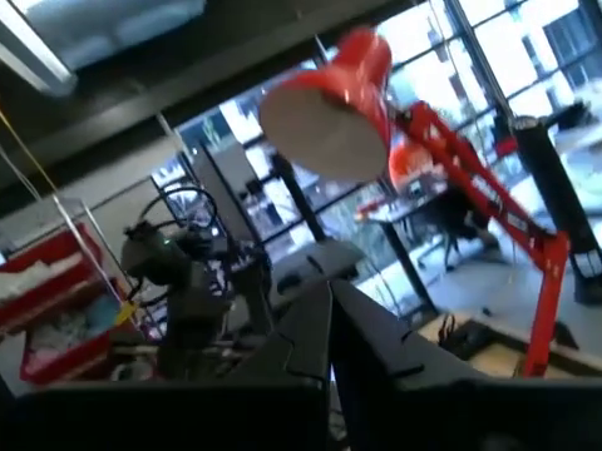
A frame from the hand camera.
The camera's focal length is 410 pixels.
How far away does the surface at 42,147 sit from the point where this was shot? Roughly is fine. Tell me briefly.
Roughly 3.2 m.
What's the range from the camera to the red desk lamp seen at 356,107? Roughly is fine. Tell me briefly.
Somewhere near 0.3 m.
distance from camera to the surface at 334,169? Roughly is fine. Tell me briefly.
About 0.4 m.
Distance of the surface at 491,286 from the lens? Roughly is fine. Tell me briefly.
Approximately 2.8 m.
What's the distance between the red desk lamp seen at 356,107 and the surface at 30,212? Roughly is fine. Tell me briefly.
Roughly 3.4 m in a straight line.
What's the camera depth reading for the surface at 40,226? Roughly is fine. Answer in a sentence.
I'd estimate 2.9 m.
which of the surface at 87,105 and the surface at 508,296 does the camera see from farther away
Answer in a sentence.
My answer is the surface at 87,105.
